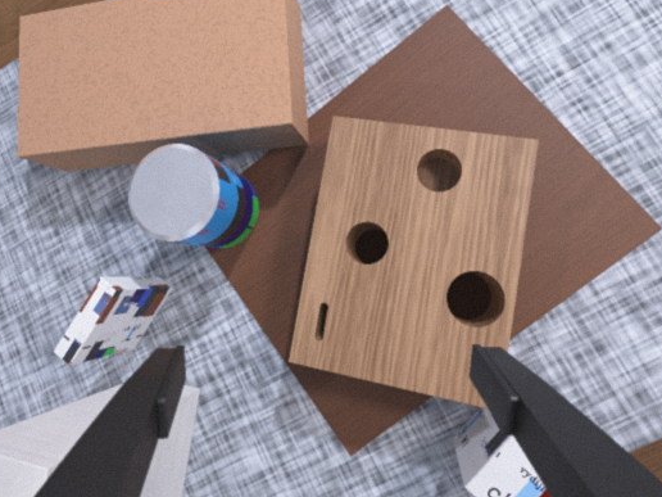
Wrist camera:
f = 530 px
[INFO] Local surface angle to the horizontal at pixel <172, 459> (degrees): 90°
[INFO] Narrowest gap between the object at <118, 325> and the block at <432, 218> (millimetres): 137 mm
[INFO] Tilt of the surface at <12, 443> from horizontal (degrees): 90°
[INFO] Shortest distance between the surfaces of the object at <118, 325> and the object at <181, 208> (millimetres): 51 mm
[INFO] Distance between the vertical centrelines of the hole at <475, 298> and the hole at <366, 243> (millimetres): 86 mm
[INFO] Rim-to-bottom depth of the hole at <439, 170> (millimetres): 32 mm
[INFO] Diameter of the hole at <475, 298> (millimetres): 40 mm
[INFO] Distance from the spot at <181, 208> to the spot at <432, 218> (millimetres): 185 mm
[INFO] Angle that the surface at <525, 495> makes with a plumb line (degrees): 90°
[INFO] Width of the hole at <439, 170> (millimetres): 32 mm
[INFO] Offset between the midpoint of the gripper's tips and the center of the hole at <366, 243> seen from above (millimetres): 47 mm
